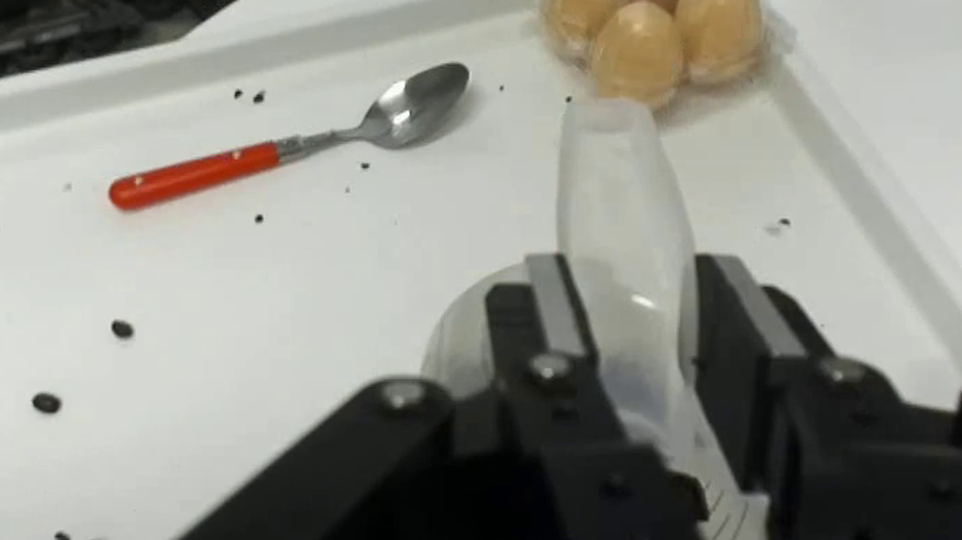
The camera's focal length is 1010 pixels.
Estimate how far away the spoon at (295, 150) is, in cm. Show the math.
Physical span ≈ 18.0 cm
Edges: (128, 211), (465, 90)
Span in pixels = √((465 − 128)² + (211 − 90)²) = 358 px
Distance from the camera = focal length × physical span ÷ span in pixels = 1010 × 18.0 ÷ 358 = 50.8 cm
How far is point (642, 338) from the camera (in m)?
0.158
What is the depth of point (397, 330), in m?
0.454
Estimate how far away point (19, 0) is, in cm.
156.5
